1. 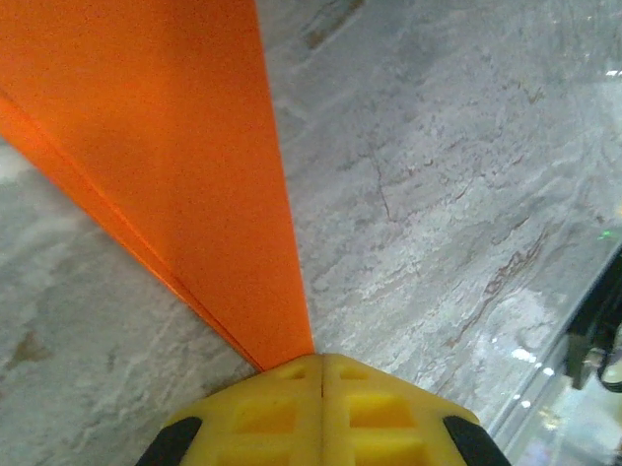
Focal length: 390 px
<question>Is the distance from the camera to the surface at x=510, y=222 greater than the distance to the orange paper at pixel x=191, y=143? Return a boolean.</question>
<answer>true</answer>
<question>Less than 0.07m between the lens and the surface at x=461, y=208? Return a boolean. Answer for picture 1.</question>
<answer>false</answer>
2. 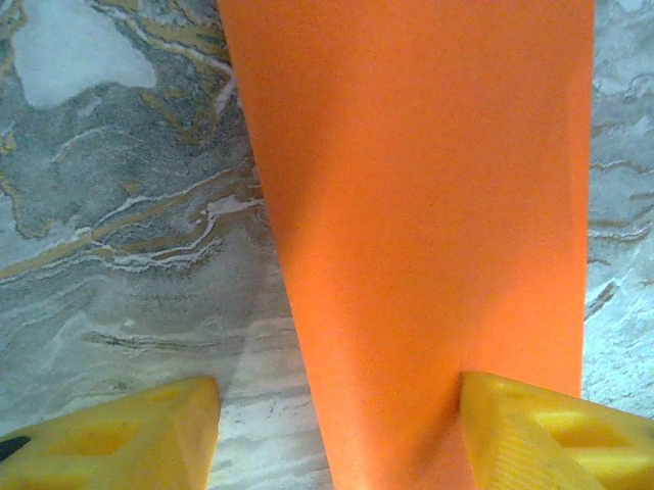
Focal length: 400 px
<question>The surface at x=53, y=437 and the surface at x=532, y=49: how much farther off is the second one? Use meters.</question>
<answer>0.03m</answer>
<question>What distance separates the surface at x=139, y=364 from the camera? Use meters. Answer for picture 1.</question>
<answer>0.07m</answer>
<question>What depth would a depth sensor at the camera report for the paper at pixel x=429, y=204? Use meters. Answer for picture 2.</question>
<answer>0.09m</answer>
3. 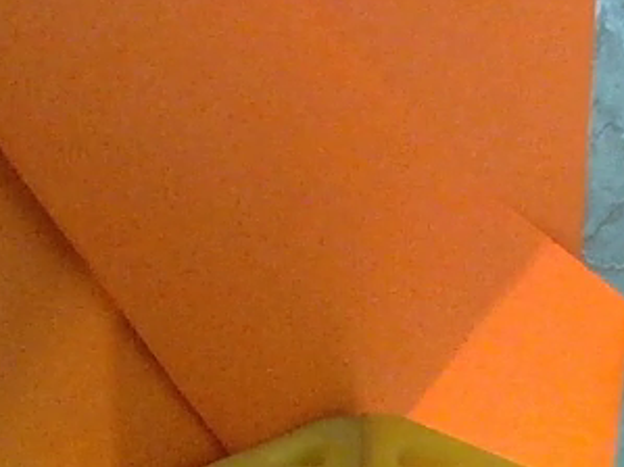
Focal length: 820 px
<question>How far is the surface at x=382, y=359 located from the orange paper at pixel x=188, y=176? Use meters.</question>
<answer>0.04m</answer>
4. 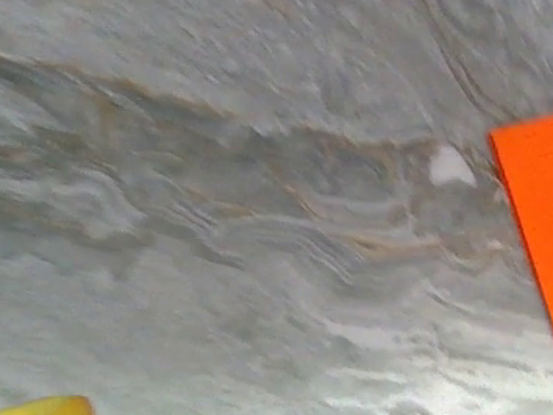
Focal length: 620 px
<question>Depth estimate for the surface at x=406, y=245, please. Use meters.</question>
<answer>0.23m</answer>
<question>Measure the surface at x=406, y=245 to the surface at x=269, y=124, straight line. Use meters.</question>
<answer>0.07m</answer>
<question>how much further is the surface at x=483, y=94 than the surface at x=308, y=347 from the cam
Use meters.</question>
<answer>0.05m</answer>
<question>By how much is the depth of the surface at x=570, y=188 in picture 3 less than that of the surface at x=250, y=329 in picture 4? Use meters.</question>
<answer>0.10m</answer>
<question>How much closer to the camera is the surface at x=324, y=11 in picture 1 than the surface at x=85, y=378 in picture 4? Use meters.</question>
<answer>0.12m</answer>
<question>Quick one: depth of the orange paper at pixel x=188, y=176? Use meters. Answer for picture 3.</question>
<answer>0.07m</answer>
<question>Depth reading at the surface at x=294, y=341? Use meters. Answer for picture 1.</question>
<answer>0.09m</answer>
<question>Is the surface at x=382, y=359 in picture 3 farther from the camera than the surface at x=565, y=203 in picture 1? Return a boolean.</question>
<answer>false</answer>
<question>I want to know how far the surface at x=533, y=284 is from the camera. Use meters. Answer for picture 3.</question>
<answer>0.11m</answer>
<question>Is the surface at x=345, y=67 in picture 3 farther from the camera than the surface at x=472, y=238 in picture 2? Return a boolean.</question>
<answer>false</answer>
